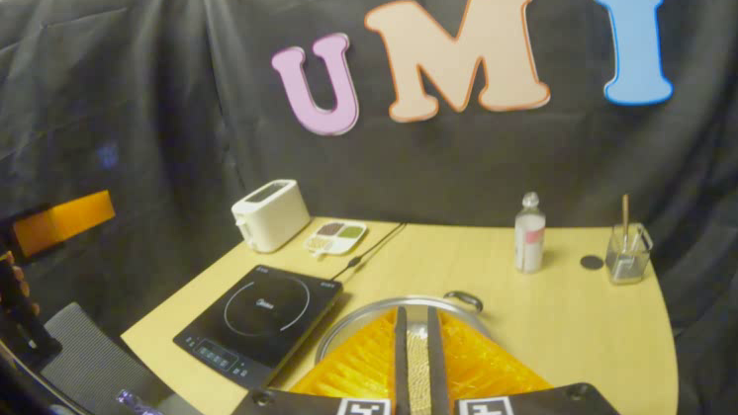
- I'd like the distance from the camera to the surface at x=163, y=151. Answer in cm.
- Approx. 90.6 cm
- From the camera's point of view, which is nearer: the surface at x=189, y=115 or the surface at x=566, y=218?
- The surface at x=566, y=218
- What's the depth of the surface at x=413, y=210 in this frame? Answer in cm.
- Approx. 86.1 cm
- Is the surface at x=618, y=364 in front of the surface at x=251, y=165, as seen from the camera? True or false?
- True
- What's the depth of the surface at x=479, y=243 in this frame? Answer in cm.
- Approx. 73.1 cm
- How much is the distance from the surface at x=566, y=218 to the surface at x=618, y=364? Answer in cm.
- Approx. 45.0 cm
